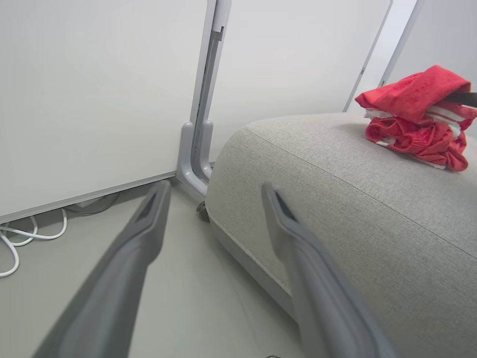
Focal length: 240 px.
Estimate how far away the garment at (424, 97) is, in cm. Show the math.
Physical size ≈ 13.9 cm
Edge pixels: (403, 152), (438, 65)
Size in the image = √((438 − 403)² + (152 − 65)²) = 94 px
Distance = focal length × physical size / size in the image = 240 × 13.9 / 94 = 35.5 cm
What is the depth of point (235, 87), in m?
0.768
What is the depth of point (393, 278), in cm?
29.0
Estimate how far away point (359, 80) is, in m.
1.380
